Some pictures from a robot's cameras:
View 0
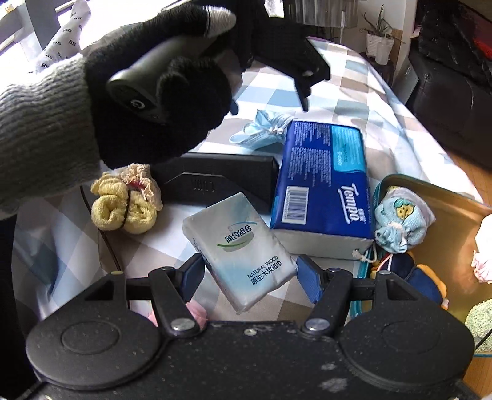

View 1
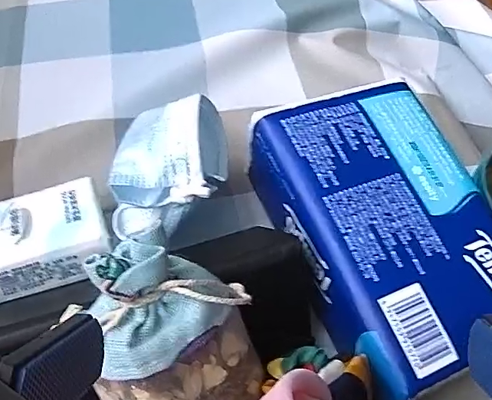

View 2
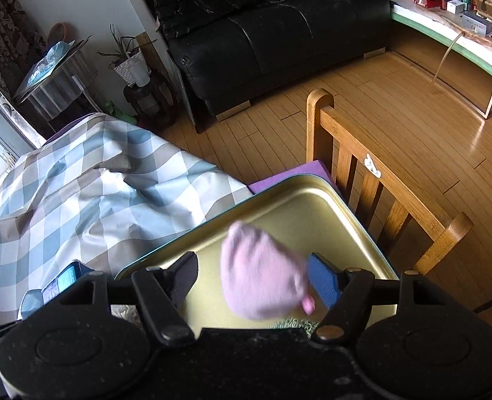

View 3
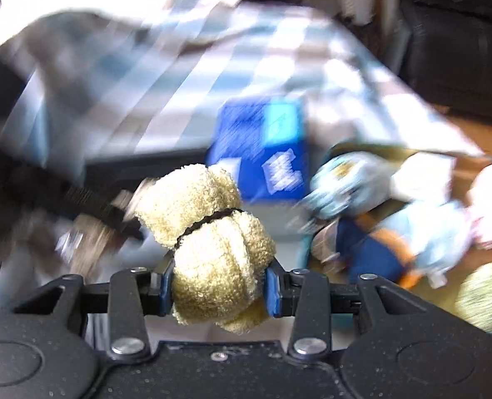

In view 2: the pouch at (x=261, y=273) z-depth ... 0.199 m
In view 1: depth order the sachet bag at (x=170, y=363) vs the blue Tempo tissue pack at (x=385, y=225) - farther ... the blue Tempo tissue pack
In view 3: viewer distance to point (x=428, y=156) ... 0.293 m
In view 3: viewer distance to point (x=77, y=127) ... 0.427 m
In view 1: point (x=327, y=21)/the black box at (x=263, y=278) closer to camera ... the black box at (x=263, y=278)
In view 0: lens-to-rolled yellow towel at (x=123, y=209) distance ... 0.246 m
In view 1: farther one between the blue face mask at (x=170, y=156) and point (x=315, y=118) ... point (x=315, y=118)
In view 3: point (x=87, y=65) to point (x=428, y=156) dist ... 0.565 m
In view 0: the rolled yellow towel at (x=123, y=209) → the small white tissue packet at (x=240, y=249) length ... 0.186 m
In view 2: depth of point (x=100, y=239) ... 0.378 m
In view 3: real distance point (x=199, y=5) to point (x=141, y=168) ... 0.631 m
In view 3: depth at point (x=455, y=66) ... 0.779 m
